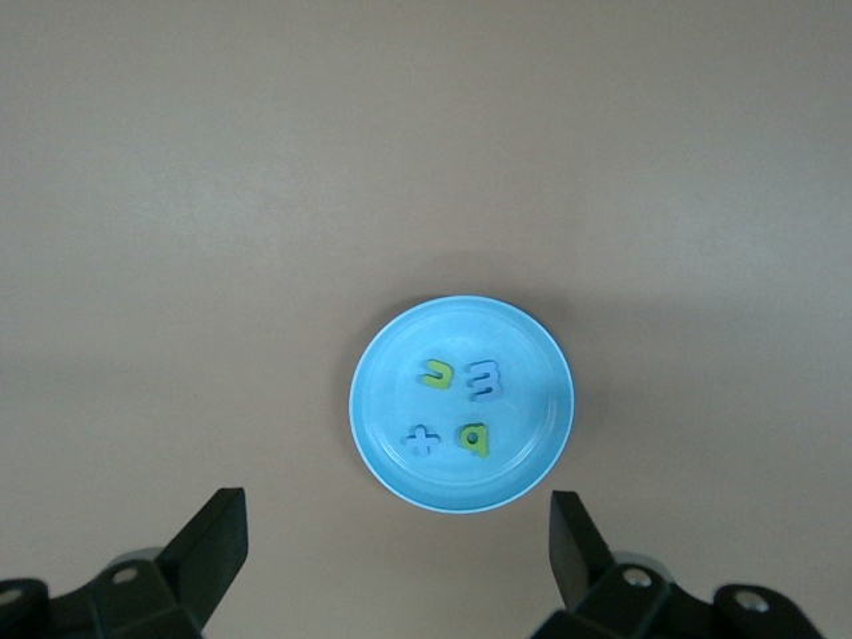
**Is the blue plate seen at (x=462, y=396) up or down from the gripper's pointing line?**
down

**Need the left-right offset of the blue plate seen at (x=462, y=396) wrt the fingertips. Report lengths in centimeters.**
4.0 right

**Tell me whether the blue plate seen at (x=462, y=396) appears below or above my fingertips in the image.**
above

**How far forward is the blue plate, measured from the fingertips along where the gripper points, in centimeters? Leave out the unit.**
31.2

